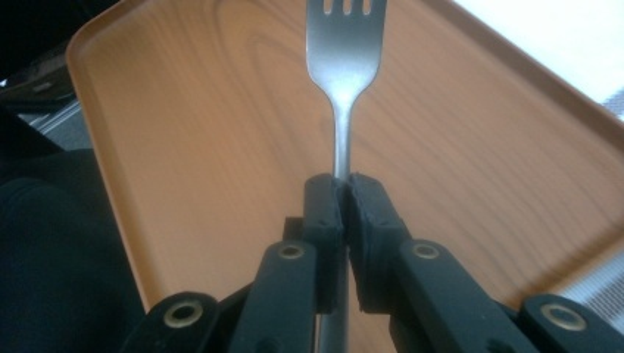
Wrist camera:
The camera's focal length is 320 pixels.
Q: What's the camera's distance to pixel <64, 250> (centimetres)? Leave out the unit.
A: 23.9
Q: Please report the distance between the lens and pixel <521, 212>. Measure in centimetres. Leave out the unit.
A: 17.0
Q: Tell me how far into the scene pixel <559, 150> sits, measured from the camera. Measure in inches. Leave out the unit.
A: 7.0
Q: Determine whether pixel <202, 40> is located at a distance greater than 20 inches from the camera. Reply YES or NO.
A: NO
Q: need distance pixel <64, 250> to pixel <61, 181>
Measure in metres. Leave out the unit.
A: 0.080
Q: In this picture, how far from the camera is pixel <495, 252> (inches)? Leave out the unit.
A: 6.5
